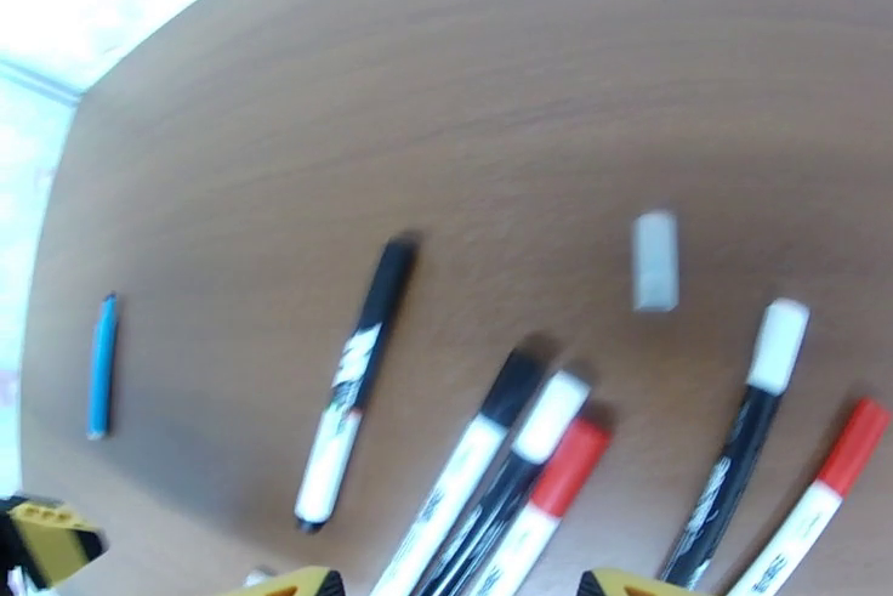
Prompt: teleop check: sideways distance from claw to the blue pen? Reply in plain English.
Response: Measured left/right from the fingertips, the blue pen sits 30.7 cm left.

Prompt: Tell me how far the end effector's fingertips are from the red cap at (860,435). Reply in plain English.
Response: Distance from the claw tips to the red cap at (860,435) is estimated at 15.0 cm.

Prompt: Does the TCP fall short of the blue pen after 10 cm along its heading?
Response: Yes.

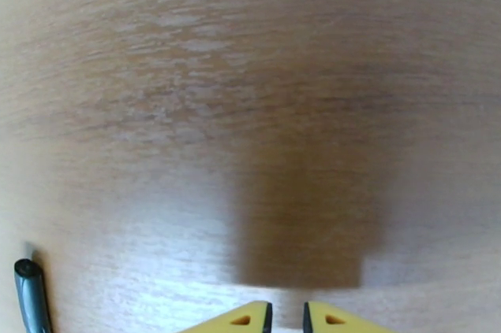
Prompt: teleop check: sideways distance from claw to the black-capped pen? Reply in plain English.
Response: Measured left/right from the fingertips, the black-capped pen sits 11.7 cm left.

